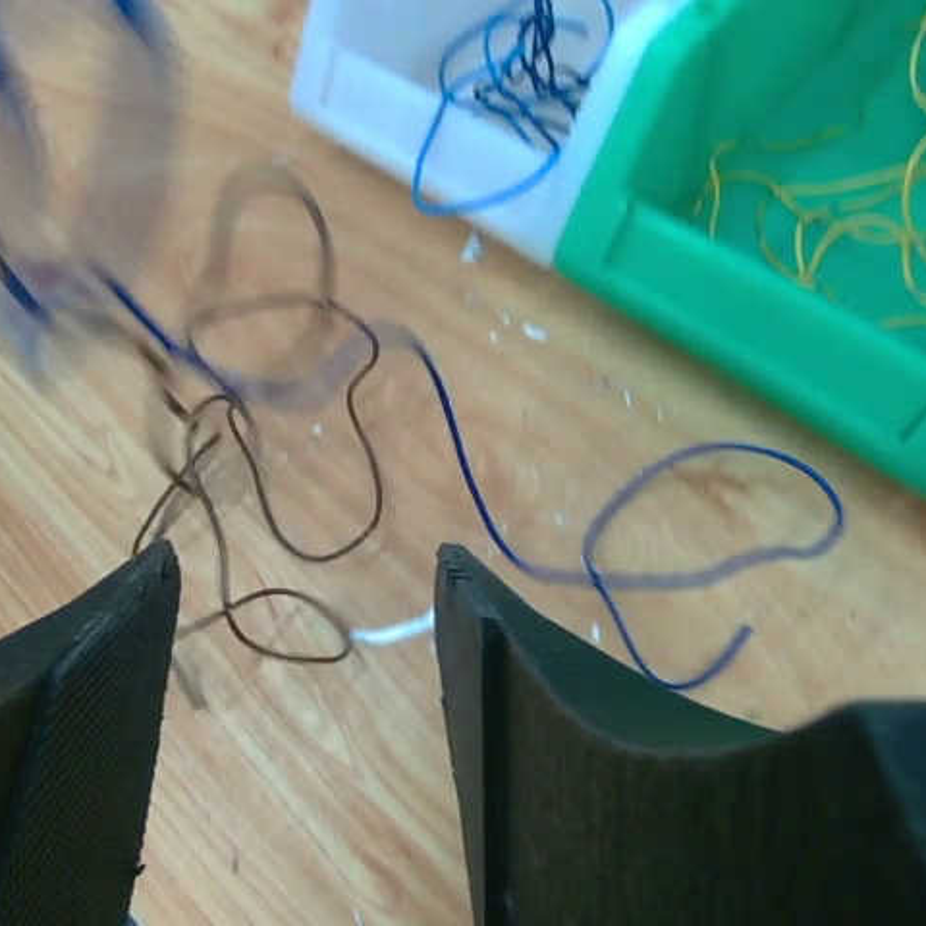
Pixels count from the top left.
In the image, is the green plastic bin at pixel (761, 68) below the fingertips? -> no
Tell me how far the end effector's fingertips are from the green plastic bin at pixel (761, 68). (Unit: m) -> 0.217m
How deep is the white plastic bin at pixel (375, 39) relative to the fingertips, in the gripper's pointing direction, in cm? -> 23.2cm
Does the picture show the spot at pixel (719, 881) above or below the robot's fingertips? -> below
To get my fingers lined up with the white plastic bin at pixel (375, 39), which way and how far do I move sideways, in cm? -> 1.7cm to the right
